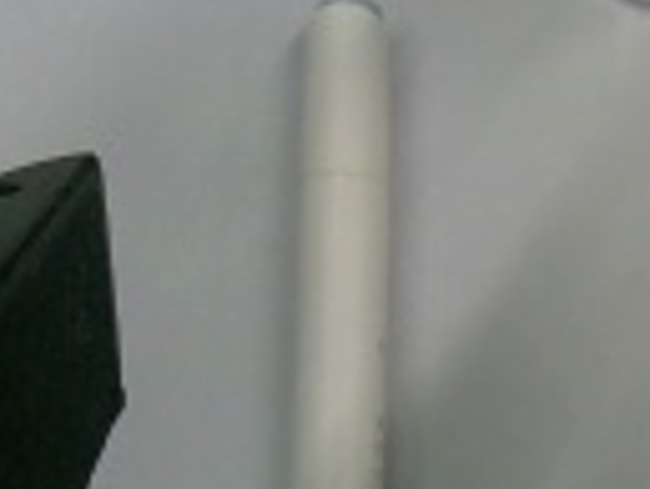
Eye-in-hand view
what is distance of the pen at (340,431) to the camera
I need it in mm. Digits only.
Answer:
153
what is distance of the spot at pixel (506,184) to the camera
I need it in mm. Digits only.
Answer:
171
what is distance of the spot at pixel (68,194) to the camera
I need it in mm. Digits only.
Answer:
98
